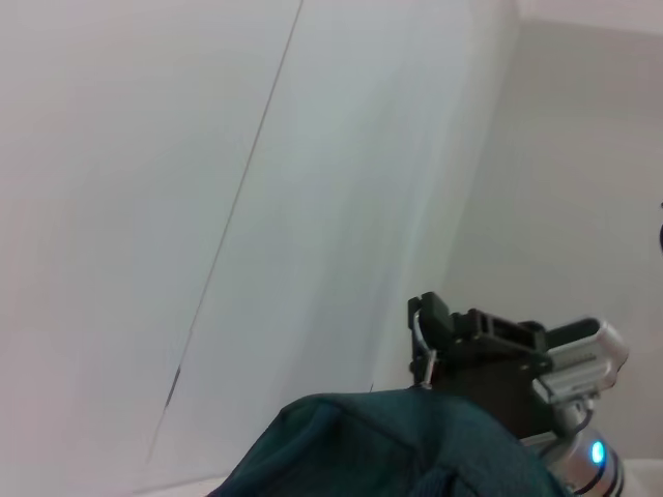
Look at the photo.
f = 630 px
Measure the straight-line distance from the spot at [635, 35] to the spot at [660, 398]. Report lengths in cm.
~87.3cm.
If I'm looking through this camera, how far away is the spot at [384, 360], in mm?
~1335mm.
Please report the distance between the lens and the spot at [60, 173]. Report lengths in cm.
~46.5cm.
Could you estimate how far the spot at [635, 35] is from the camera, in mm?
~1566mm.
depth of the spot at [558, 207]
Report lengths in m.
~1.554m.
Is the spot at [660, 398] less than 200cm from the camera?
Yes.
